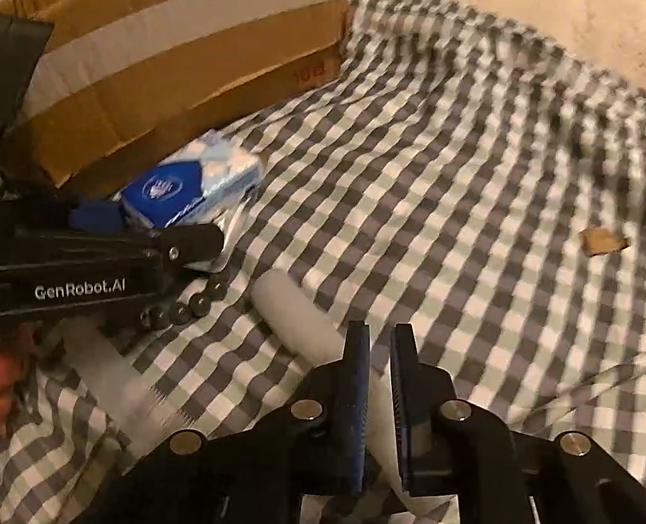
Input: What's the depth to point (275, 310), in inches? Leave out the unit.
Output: 6.8
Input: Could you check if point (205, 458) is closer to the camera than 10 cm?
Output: yes
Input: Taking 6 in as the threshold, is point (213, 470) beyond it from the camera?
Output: no
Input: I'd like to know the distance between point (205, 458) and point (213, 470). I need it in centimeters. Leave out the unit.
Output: 0.3
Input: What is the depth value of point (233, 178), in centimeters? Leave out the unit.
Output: 20.2
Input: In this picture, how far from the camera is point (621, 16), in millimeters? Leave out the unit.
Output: 242
